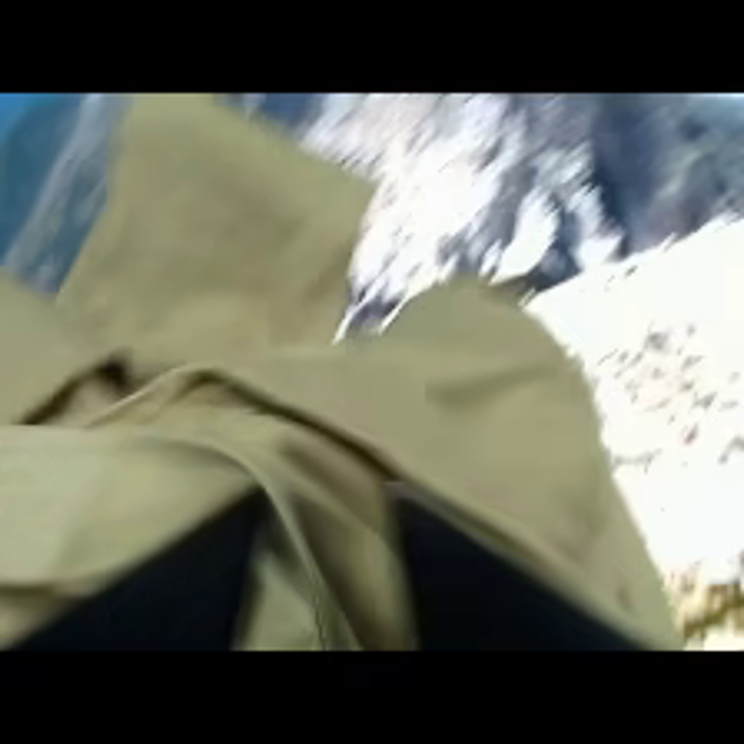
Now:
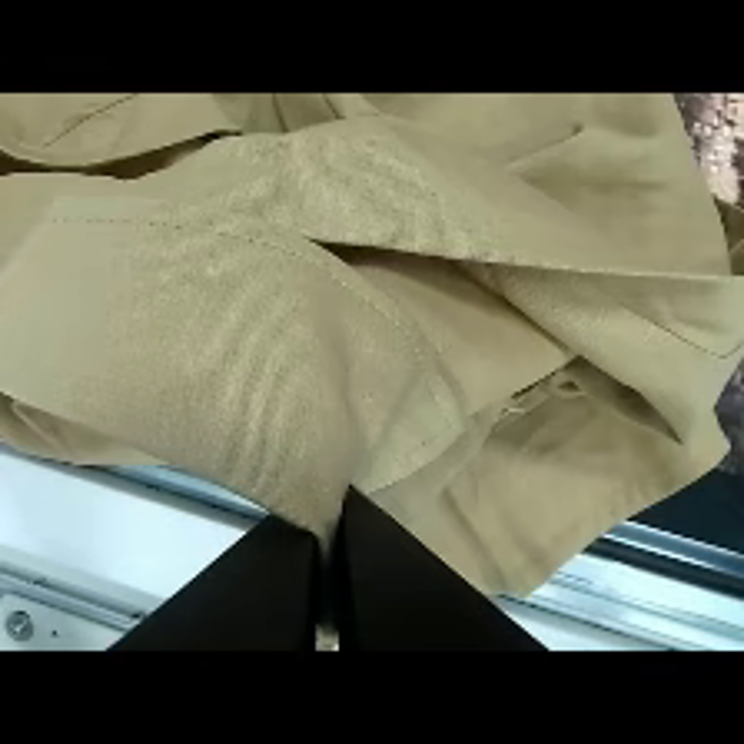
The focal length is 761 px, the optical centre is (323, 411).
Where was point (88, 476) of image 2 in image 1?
out of view
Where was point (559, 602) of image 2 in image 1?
out of view
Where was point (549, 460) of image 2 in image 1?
out of view
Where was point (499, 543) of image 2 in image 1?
out of view
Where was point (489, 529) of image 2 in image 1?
out of view
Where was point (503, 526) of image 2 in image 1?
out of view
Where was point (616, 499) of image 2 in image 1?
out of view
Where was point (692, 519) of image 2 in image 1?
out of view
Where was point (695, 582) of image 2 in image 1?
out of view
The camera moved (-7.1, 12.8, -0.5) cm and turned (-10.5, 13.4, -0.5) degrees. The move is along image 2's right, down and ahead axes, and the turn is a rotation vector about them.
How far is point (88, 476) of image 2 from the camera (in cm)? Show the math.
Same point in image 1: out of view, so can't triangulate
Estimated depth ≈ 49.3 cm
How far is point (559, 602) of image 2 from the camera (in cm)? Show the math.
Same point in image 1: out of view, so can't triangulate
Estimated depth ≈ 43.2 cm
